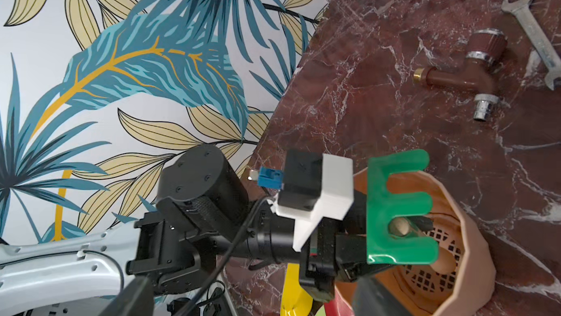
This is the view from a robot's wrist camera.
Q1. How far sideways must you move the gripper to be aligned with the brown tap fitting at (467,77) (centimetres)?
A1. 27.2 to the right

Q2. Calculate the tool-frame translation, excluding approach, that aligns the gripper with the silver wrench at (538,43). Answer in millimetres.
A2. 330 to the right, then 35 up

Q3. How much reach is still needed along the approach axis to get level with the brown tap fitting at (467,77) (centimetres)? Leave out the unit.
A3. 28.1

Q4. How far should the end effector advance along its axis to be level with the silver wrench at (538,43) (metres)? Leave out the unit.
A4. 0.267

